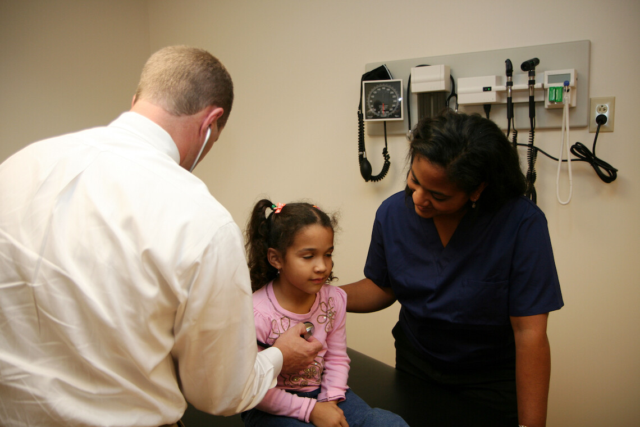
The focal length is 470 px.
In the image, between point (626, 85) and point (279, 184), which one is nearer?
point (626, 85)

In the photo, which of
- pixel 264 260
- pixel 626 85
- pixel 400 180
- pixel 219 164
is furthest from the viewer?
pixel 219 164

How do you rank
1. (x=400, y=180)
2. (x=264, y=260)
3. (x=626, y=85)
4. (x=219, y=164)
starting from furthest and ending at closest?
(x=219, y=164) > (x=400, y=180) > (x=626, y=85) > (x=264, y=260)

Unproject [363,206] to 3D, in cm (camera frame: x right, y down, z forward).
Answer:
(20, -3, 213)

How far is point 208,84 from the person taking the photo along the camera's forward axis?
93 centimetres

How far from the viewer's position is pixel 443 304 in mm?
1255

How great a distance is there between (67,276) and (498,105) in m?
1.58

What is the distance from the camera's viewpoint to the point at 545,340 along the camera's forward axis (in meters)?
1.13

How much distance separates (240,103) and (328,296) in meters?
1.42

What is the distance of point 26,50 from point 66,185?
1.68m

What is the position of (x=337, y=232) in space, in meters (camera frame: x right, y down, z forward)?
(0.08, 0.09, 2.18)

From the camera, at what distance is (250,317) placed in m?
0.87

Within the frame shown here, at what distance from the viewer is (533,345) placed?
112 centimetres

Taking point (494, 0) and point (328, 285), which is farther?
point (494, 0)

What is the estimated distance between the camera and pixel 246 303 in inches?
33.4

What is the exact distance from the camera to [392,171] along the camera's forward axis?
204cm

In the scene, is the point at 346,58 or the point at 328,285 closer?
the point at 328,285

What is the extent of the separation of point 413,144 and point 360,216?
3.22ft

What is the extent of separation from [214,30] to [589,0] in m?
1.73

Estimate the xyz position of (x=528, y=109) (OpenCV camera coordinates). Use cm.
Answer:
(77, -38, 172)

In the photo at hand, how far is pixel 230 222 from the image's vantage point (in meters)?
0.81

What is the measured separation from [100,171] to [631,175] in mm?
1674

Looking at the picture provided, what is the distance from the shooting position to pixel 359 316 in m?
2.21
